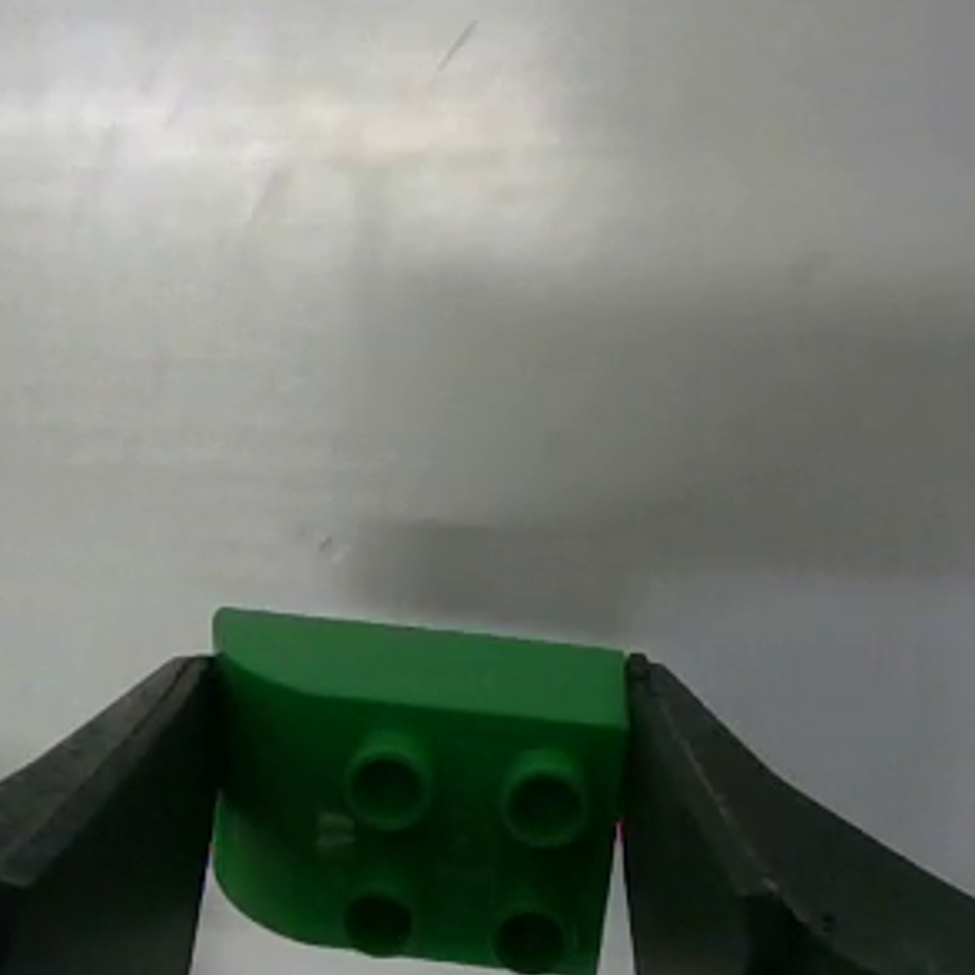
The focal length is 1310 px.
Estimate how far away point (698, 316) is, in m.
0.171
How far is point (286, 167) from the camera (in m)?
0.172
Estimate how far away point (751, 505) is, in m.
0.177
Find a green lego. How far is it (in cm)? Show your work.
Position in the image: (429, 830)
Opposite edges: (392, 957), (427, 630)
Size in pixels = sqrt((427 - 392)^2 + (957 - 630)^2) = 329 px
Physical size: about 3.5 cm
Distance from the camera = focal length * physical size / size in pixels = 1310 * 3.5 / 329 = 13.9 cm
